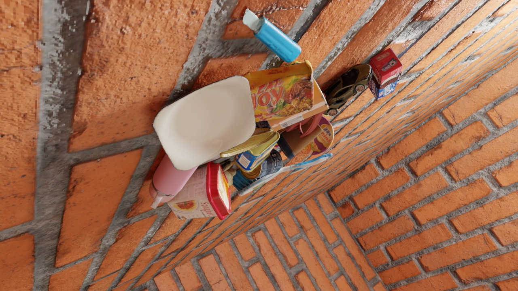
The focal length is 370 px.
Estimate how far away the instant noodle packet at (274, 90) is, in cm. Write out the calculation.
Edges: (251, 98), (313, 83)
Physical span across the view: about 11.1 cm
Span in the image = sqrt((313 - 251)^2 + (98 - 83)^2) = 64 px
Depth = focal length * physical span / span in the image = 370 * 11.1 / 64 = 64.2 cm
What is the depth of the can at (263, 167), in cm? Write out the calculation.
Edges: (244, 177), (280, 154)
Physical span across the view: about 11.9 cm
Span in the image = sqrt((280 - 244)^2 + (177 - 154)^2) = 43 px
Depth = focal length * physical span / span in the image = 370 * 11.9 / 43 = 102.4 cm
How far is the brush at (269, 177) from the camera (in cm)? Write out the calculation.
Edges: (238, 193), (332, 153)
Physical span across the view: about 30.9 cm
Span in the image = sqrt((332 - 238)^2 + (193 - 153)^2) = 102 px
Depth = focal length * physical span / span in the image = 370 * 30.9 / 102 = 112.1 cm
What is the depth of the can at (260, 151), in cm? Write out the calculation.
Edges: (236, 164), (279, 137)
Physical span across the view: about 12.3 cm
Span in the image = sqrt((279 - 236)^2 + (164 - 137)^2) = 51 px
Depth = focal length * physical span / span in the image = 370 * 12.3 / 51 = 89.2 cm
